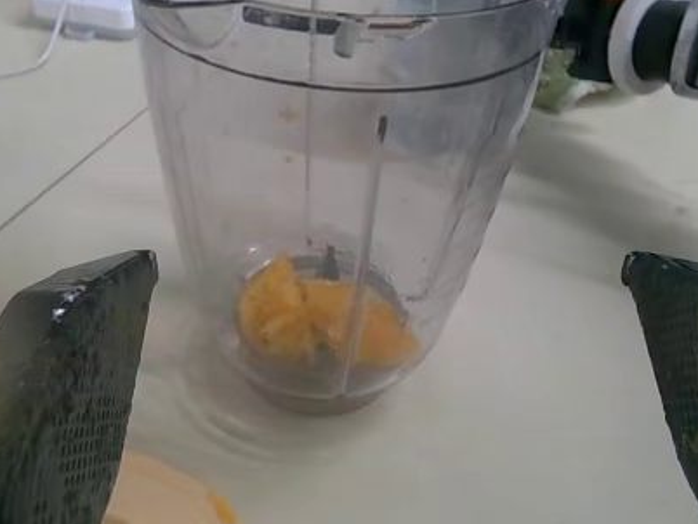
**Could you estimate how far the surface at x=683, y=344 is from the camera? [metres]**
0.085 metres

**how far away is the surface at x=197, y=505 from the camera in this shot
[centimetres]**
21.5 centimetres

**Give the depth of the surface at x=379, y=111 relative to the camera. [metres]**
0.160 metres

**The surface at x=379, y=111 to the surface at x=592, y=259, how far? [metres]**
0.238 metres

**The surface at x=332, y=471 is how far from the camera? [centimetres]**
25.6 centimetres

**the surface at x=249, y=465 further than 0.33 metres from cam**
No

